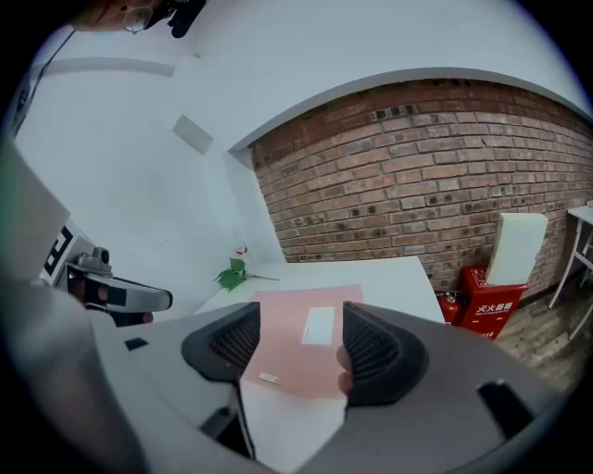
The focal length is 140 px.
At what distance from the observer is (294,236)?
85.4 centimetres

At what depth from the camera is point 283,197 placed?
0.786m

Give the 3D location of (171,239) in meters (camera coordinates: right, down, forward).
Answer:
(-0.581, 0.014, 0.518)

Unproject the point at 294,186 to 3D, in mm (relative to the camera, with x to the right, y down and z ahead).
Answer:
(-19, -271, 734)

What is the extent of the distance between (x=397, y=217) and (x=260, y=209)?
0.743m

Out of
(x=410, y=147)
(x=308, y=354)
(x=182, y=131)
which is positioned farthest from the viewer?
(x=182, y=131)

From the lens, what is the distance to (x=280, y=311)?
0.309 meters

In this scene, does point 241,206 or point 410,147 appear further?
point 241,206

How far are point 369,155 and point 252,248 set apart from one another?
0.738 meters

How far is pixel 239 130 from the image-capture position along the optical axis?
56.7cm

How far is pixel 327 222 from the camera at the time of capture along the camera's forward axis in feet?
2.386

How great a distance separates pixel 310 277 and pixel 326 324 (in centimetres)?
27.3

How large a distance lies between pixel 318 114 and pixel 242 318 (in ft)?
2.595

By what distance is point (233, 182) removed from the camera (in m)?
0.681

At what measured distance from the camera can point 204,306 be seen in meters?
0.498

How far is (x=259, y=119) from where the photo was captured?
0.510 metres

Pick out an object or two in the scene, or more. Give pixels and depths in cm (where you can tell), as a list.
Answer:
- sprig (233, 273): 59.4 cm
- red box (488, 297)
- folder (277, 356): 19.9 cm

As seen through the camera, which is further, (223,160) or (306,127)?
(223,160)
